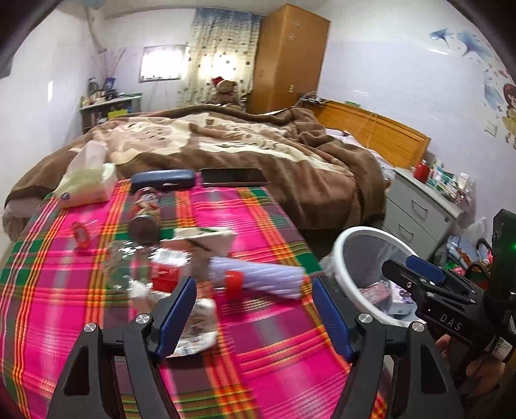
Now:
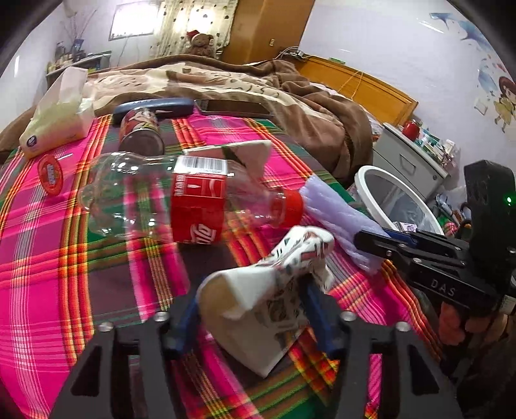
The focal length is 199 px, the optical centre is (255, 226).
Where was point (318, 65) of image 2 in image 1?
[336, 109]
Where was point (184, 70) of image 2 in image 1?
[207, 121]
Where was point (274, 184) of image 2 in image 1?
[240, 259]
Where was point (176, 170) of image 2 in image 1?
[154, 260]
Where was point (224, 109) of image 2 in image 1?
[224, 179]
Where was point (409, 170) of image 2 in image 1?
[421, 215]
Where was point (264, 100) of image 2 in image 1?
[273, 158]
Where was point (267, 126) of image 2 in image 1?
[259, 196]
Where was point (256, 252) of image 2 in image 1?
hidden
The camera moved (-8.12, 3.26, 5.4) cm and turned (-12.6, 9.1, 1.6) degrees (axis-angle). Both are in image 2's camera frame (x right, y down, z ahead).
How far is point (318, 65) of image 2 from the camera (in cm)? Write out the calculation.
In image 1: (336, 109)
Lens distortion: too large to triangulate
Depth ≈ 125.8 cm
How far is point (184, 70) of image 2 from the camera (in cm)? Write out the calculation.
In image 1: (207, 121)
Lens distortion: too large to triangulate
Depth ≈ 93.8 cm
